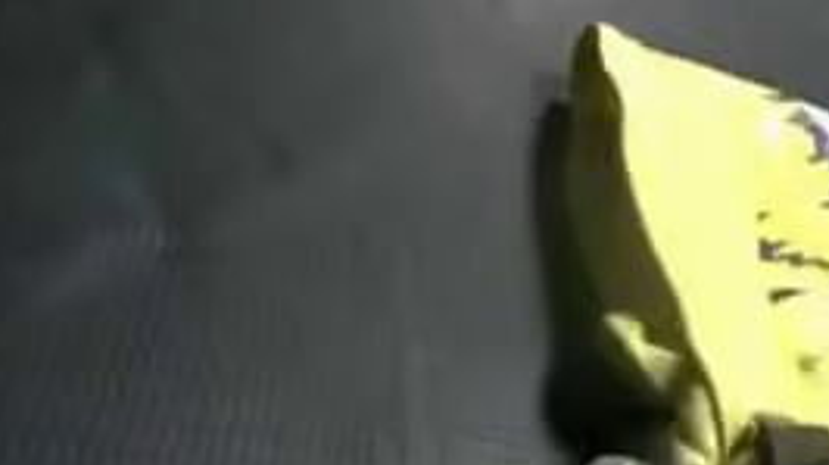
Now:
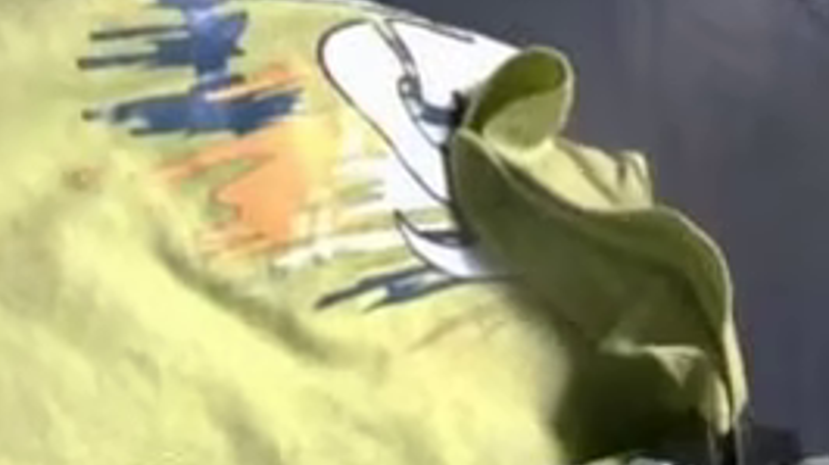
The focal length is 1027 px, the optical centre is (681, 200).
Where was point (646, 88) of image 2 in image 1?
out of view
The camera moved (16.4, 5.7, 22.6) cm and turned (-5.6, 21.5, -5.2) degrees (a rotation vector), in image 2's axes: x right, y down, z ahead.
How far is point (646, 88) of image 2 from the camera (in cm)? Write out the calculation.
Match in image 1: out of view, so can't triangulate
Depth by eye ≈ 42.1 cm
